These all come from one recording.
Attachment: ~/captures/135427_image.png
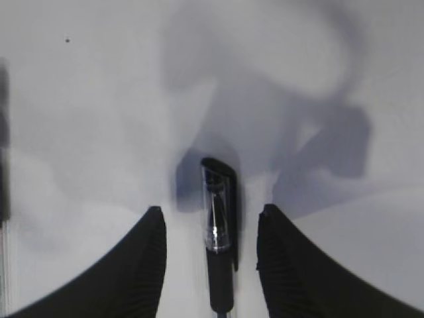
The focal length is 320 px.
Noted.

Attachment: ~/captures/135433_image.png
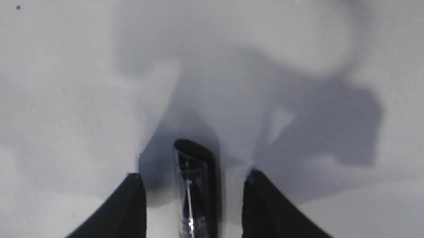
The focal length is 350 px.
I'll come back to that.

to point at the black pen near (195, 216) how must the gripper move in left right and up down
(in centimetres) Right: 0.1 centimeters, down: 0.8 centimeters.
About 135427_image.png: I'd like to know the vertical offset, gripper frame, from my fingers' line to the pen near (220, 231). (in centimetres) Down: 0.9 centimeters.
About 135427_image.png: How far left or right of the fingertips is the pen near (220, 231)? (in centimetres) Right: 0.4 centimeters.
